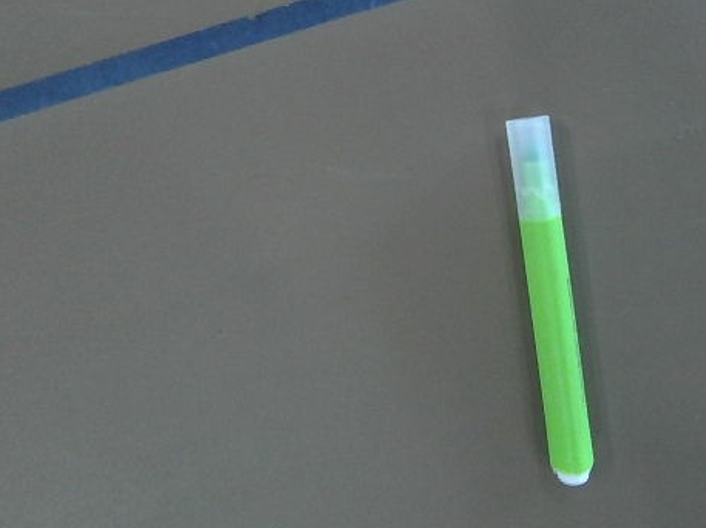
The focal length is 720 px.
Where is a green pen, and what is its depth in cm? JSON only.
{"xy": [532, 145], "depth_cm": 25.8}
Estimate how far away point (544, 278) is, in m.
0.262
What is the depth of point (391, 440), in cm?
26.9
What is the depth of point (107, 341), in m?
0.254
